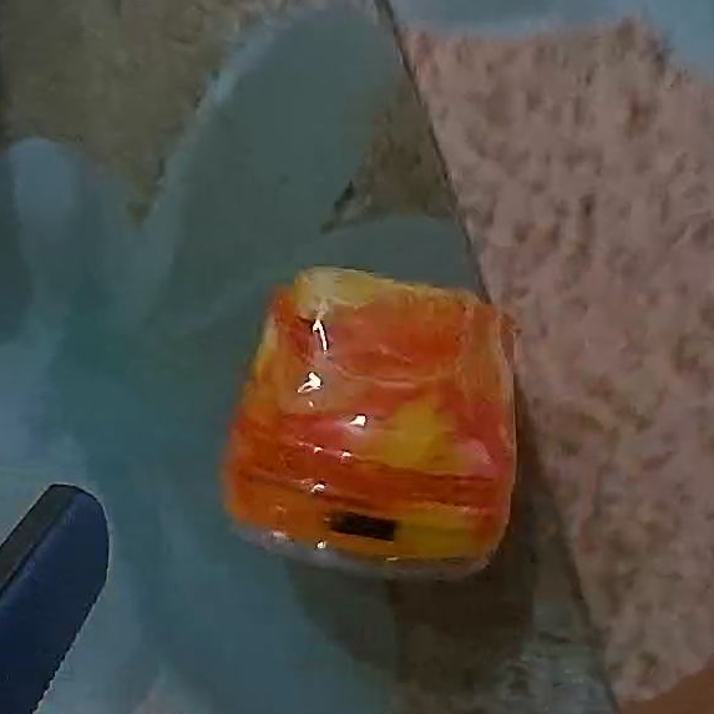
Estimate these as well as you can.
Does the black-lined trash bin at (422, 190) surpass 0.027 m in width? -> No black-lined trash bin in view, so I can't say.
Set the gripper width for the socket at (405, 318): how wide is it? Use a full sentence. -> I don't see a socket.
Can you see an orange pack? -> Yep.
